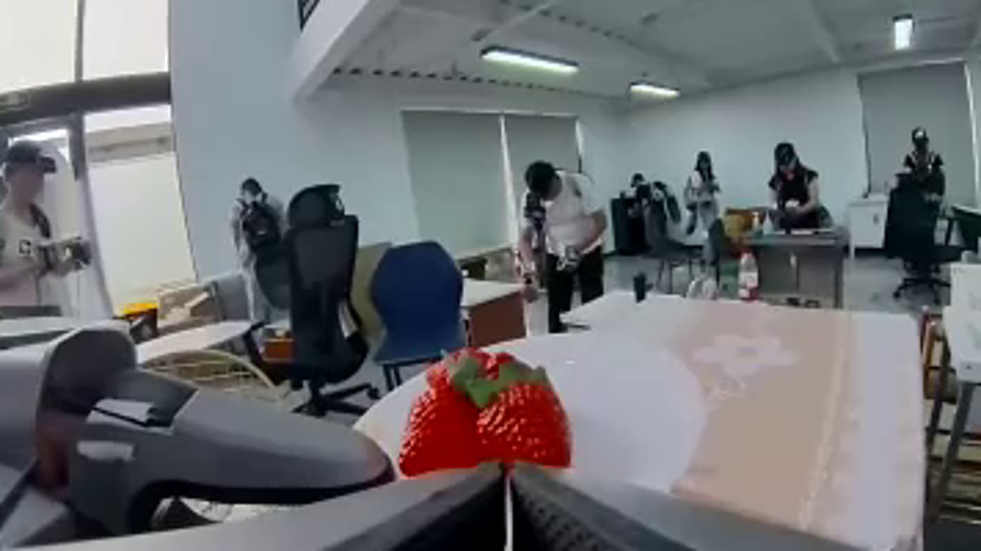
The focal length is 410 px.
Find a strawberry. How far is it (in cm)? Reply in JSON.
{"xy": [483, 417], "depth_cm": 14.2}
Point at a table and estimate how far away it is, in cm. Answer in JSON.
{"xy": [772, 395], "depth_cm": 52.0}
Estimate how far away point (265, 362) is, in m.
1.602
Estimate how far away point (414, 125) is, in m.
4.764
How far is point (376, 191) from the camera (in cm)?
449.6
